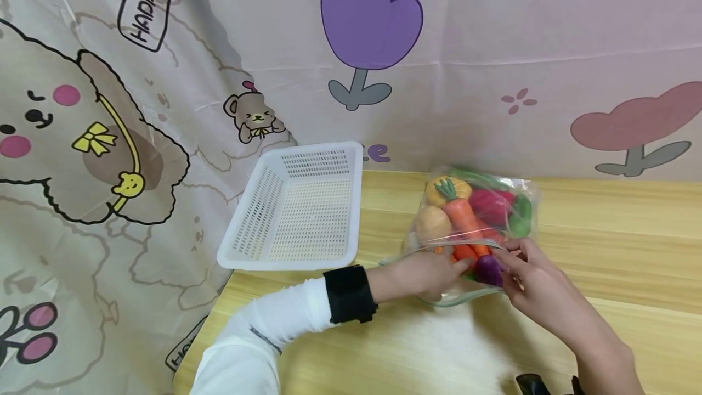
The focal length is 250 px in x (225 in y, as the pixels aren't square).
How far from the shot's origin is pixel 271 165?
0.646 metres

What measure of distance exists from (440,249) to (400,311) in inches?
5.77

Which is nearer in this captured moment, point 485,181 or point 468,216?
point 468,216

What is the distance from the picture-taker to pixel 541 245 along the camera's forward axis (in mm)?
455

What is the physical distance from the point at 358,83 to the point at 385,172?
275mm

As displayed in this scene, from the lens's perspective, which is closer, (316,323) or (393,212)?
(316,323)

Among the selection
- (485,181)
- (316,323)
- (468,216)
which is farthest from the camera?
(485,181)

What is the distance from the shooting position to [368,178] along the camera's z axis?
679mm

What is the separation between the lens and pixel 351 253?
1.391ft

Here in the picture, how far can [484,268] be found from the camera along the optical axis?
0.376 metres

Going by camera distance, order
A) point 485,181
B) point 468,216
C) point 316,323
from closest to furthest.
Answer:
point 316,323, point 468,216, point 485,181

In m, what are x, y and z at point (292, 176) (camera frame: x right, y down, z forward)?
(-0.152, -0.066, 0.689)

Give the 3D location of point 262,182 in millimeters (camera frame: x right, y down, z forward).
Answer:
(-208, -43, 617)

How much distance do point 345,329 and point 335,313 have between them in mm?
183

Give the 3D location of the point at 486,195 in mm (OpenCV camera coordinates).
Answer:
(249, -6, 449)

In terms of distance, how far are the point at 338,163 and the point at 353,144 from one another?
73 mm

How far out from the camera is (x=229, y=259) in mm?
472

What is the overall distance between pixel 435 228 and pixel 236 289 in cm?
43.3

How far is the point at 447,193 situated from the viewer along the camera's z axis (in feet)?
1.614

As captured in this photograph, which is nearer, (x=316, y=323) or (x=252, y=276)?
(x=316, y=323)

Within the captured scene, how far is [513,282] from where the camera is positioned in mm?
308

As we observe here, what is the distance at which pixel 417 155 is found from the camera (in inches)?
22.82

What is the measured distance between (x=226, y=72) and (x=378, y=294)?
1.613 feet
